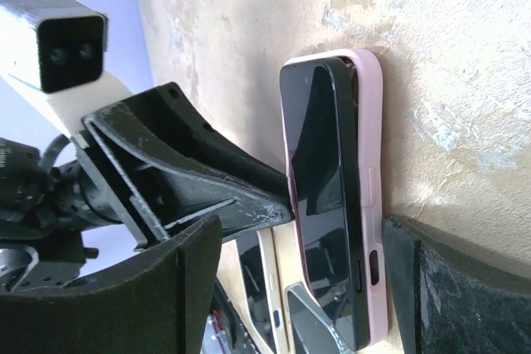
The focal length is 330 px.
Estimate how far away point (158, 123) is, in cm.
21.1
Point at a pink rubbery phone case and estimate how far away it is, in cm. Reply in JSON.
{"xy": [362, 56], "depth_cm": 13.0}
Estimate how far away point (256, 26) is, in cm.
21.7
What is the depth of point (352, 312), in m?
0.157
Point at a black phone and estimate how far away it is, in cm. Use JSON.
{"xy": [316, 81], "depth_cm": 13.8}
